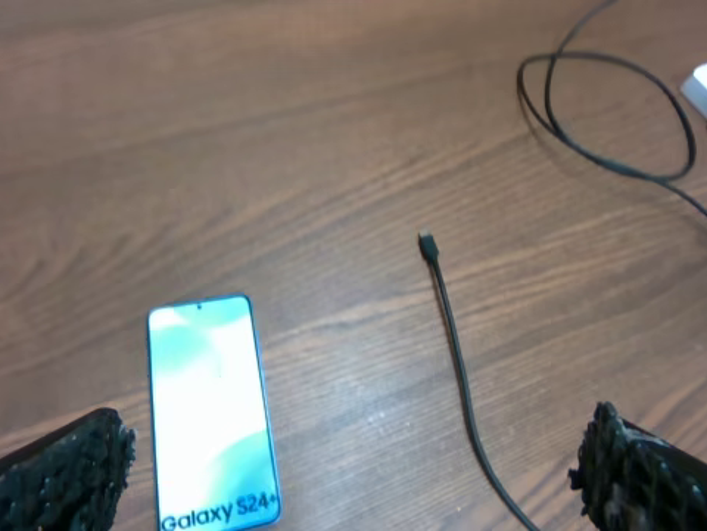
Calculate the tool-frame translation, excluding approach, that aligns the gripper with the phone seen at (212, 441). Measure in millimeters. You'd move 98 mm to the left and 169 mm down.
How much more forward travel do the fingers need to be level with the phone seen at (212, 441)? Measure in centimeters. That'd be 16.0 cm.
